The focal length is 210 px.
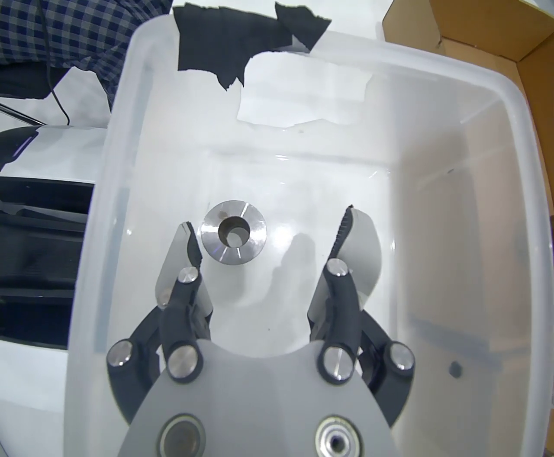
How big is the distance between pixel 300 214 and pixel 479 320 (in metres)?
0.131

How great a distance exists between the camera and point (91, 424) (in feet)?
0.202

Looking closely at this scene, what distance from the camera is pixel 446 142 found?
0.132 metres

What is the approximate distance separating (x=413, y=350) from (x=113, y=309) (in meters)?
0.194

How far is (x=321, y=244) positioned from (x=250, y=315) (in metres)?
0.080

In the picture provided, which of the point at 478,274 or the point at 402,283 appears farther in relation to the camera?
the point at 402,283

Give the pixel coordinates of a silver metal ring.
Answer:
(232, 238)

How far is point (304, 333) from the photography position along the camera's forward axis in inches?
6.36

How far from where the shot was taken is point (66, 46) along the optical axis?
11.40 inches

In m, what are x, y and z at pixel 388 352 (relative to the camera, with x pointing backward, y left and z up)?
(-0.066, -0.040, -0.044)

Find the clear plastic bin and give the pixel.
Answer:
(514, 99)

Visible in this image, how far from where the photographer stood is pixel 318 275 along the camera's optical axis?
0.555ft

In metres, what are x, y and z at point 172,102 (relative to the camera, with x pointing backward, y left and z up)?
(-0.120, 0.056, 0.070)

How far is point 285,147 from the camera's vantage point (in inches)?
6.90

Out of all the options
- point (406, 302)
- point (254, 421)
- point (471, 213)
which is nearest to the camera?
point (254, 421)

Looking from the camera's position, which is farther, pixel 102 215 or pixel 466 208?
pixel 466 208

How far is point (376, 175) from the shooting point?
0.186 m

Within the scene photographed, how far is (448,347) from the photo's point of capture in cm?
11.9

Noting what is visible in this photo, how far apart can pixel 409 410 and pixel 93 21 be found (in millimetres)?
598
